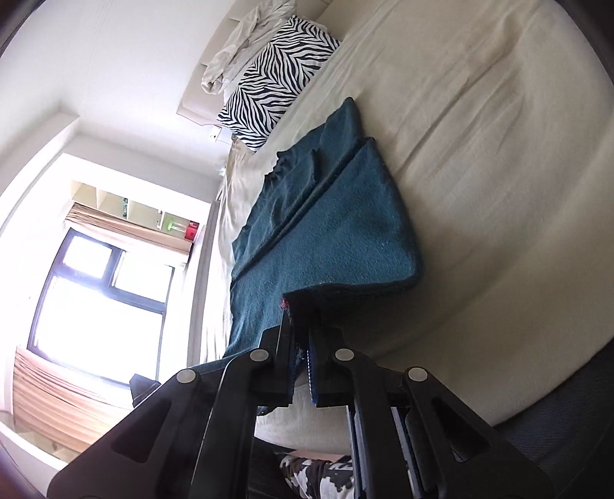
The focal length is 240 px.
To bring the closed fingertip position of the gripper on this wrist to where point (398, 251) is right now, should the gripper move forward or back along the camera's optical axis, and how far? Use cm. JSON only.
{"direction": "forward", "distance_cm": 6.6}

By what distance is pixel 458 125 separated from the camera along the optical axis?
166mm

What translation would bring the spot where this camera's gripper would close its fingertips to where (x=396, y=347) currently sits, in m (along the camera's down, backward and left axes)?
(0.045, -0.041, -0.076)

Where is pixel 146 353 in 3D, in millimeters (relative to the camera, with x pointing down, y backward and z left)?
(1047, -1822, 1546)

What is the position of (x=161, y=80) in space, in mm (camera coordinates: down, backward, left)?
(-1368, -1320, 1148)

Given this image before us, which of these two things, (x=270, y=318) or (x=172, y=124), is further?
(x=172, y=124)

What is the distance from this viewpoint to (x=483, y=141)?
141mm

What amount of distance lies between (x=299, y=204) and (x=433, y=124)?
241mm

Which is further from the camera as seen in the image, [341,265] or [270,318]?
[270,318]

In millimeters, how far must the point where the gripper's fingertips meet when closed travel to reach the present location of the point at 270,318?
244

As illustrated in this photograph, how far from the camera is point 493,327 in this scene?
4.34 inches

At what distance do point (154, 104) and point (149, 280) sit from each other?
178.4 cm

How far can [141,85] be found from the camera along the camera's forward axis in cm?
130.3

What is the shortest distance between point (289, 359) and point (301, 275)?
23.7 cm

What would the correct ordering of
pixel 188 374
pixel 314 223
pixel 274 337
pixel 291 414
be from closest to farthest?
pixel 188 374 < pixel 274 337 < pixel 291 414 < pixel 314 223

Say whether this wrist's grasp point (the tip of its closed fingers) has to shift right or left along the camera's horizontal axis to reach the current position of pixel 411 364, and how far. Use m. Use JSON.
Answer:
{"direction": "right", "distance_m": 0.083}

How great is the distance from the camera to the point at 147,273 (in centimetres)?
221.9

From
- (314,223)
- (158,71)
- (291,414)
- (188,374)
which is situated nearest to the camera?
(188,374)

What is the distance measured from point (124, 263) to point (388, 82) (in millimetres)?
2779

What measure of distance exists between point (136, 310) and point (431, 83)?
2.718 m

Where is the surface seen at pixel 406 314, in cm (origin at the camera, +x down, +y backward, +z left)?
(5.4, -17.4, -8.4)

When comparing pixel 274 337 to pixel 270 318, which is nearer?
pixel 274 337

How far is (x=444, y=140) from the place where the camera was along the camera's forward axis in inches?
7.06

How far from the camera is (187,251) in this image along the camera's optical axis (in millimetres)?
2387

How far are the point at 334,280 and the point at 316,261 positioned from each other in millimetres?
48

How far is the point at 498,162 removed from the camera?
128 millimetres

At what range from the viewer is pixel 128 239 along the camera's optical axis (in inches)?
79.81
